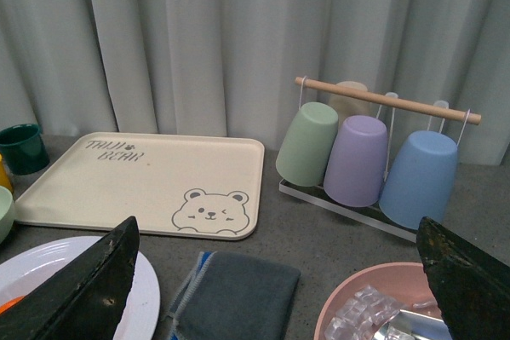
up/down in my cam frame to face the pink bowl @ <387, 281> down
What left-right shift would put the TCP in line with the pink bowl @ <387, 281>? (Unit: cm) right by 12.5
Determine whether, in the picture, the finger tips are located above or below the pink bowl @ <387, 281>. above
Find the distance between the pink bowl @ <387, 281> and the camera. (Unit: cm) 31.0
